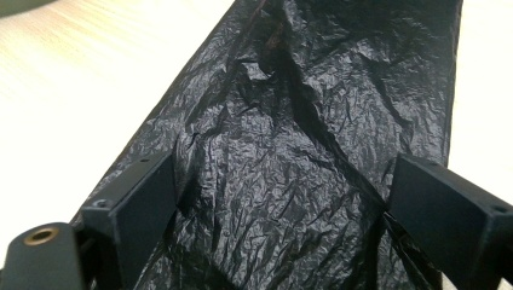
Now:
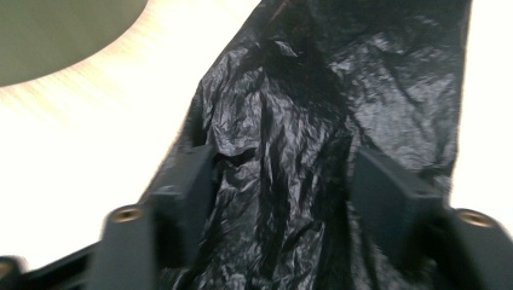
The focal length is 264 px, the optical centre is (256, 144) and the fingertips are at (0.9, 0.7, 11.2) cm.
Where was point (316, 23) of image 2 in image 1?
[293, 30]
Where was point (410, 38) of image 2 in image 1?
[398, 43]
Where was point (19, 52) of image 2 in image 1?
out of view
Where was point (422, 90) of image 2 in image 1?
[411, 107]
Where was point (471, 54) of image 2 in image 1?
[460, 68]
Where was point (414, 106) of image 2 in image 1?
[402, 127]
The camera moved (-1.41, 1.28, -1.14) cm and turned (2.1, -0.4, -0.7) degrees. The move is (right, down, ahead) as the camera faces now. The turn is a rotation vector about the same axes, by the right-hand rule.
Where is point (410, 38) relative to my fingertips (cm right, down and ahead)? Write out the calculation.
In image 1: (398, 43)
Lens distortion: small, but the point shifts too little to triangulate reliably
Estimated depth: about 13.5 cm
Right of the camera = (x - centre x) * depth / focal length = (410 - 256) * 13.5 / 264 = 7.9 cm
Down from the camera = (y - centre y) * depth / focal length = (38 - 144) * 13.5 / 264 = -5.4 cm
Offset = (right, down, depth) - fingertips = (7.9, -5.4, 13.5) - (0.9, 0.7, 11.2) = (7.0, -6.1, 2.3) cm
Between the fingers? no
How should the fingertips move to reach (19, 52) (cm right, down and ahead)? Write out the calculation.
In image 1: out of view, so can't triangulate
Estimated depth: about 12.6 cm
Right of the camera = (x - centre x) * depth / focal length = (19 - 256) * 12.6 / 264 = -11.3 cm
Down from the camera = (y - centre y) * depth / focal length = (52 - 144) * 12.6 / 264 = -4.4 cm
Offset = (right, down, depth) - fingertips = (-11.3, -4.4, 12.6) - (0.9, 0.7, 11.2) = (-12.2, -5.1, 1.4) cm
Between the fingers? no
